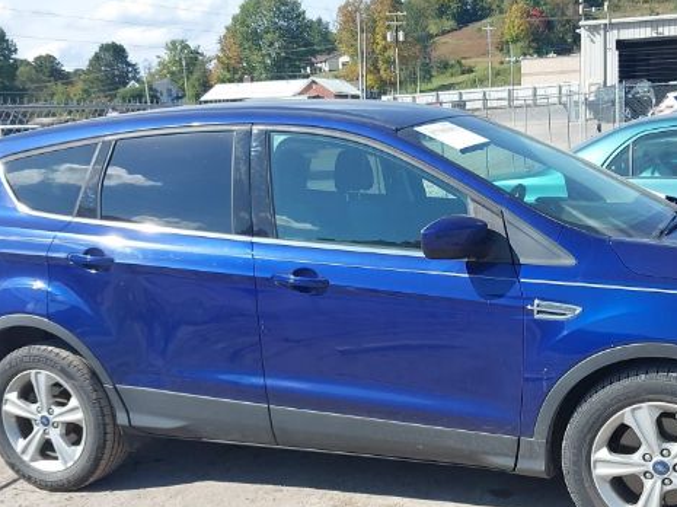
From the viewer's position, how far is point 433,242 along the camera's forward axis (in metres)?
3.74

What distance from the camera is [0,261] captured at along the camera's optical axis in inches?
194

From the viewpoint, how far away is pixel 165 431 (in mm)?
4647

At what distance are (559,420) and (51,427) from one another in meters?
2.61

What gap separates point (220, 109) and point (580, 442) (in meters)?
2.34

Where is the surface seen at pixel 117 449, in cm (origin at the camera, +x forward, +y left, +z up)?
(483, 111, -99)

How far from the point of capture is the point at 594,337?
3.61m

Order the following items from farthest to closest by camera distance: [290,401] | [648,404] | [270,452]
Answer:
1. [270,452]
2. [290,401]
3. [648,404]

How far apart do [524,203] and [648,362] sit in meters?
0.83

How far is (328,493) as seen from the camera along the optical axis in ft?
15.0

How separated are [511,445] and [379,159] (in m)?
1.36

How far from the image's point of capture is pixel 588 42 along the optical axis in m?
49.6

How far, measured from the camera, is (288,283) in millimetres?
4179

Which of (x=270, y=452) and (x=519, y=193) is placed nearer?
(x=519, y=193)

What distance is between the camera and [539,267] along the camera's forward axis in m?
3.74

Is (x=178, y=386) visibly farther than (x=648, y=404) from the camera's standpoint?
Yes

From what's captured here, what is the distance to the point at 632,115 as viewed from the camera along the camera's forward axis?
26437 millimetres

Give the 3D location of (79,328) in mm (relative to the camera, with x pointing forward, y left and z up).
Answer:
(4712, 1254, -370)

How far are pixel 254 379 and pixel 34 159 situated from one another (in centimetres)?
174

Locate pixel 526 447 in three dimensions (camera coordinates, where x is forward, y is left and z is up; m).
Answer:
(3.81, -0.78, -0.80)

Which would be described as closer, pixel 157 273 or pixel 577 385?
pixel 577 385

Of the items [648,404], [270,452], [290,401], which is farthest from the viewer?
[270,452]

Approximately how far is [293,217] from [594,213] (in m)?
1.34
